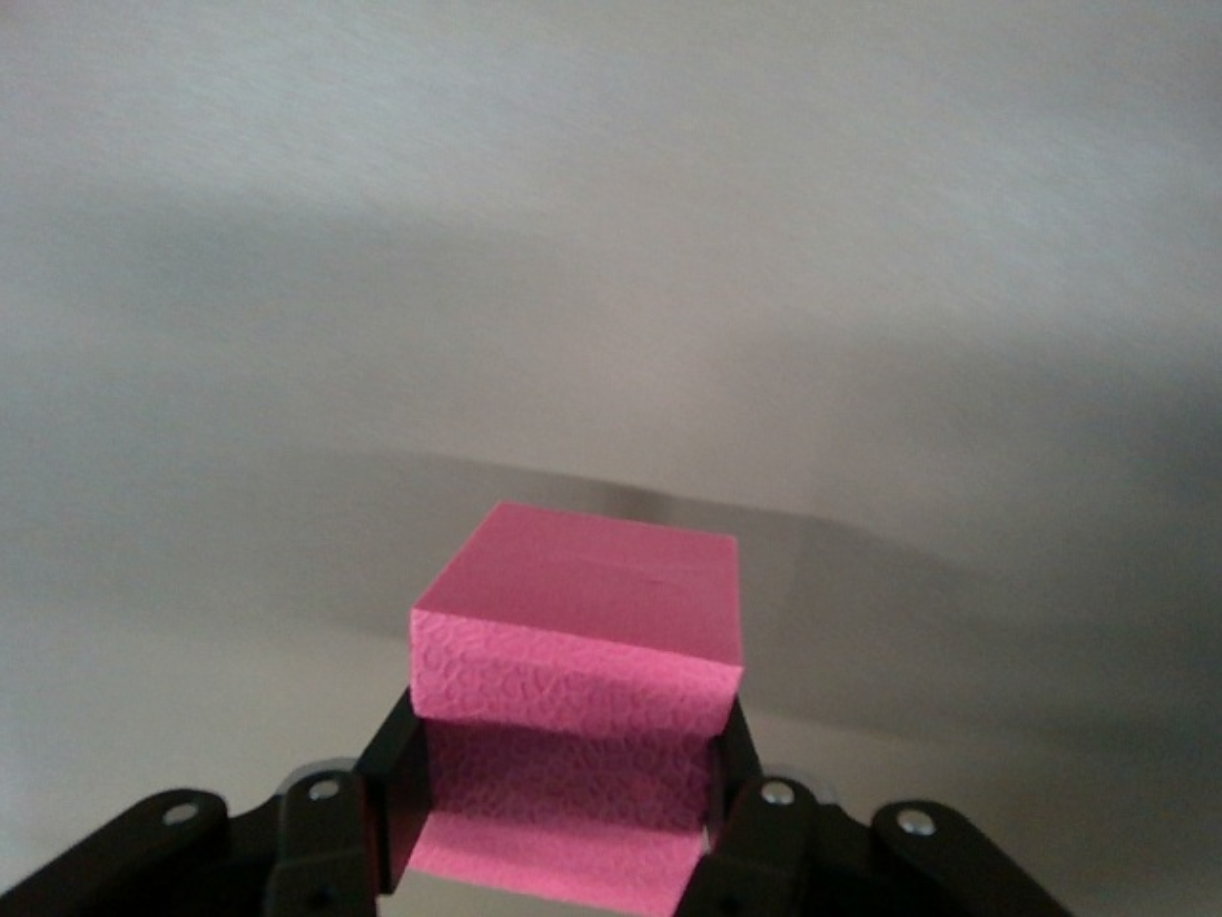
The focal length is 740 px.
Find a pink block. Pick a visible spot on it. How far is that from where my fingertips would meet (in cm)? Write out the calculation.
Where the fingertips would meet: pixel (570, 746), depth ≈ 16.4 cm
Pink block: pixel (579, 650), depth ≈ 12.9 cm
Ahead = object depth − fingertip depth = 12.9 − 16.4 = -3.5 cm
Right of the fingertips ≈ 0.4 cm
Down from the fingertips ≈ -3.0 cm
Distance = √(ahead² + right² + down²) = √((-3.5)² + 0.4² + (-3.0)²) = 4.6 cm
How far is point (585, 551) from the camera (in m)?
0.161
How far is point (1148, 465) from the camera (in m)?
0.208
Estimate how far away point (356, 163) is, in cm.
21.2
